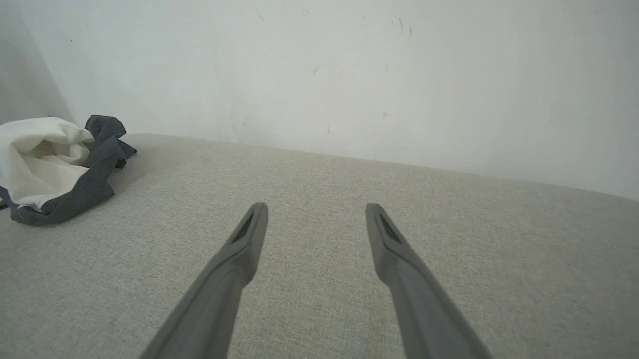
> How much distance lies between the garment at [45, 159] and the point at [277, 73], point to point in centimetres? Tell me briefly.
About 40 cm, straight-line.
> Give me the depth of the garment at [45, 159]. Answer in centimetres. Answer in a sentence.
It's 30 cm away.
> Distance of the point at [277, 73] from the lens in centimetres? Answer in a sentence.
The camera is 53 cm from the point at [277, 73].
